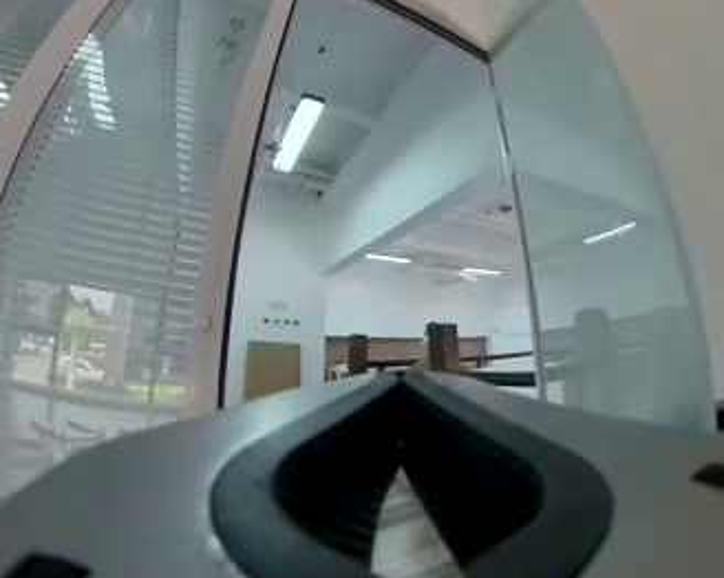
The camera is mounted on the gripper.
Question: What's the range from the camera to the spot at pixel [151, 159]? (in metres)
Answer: 0.57 m

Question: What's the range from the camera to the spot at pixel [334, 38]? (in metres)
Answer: 2.42 m

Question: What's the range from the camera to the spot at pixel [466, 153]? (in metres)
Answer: 2.02 m

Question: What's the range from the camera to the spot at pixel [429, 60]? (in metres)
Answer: 2.46 m

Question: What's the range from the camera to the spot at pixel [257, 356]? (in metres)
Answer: 3.99 m

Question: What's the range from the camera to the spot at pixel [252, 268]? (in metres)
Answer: 4.11 m

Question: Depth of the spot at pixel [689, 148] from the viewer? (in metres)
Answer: 0.70 m

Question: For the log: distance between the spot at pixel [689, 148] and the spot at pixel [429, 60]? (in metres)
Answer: 2.44 m

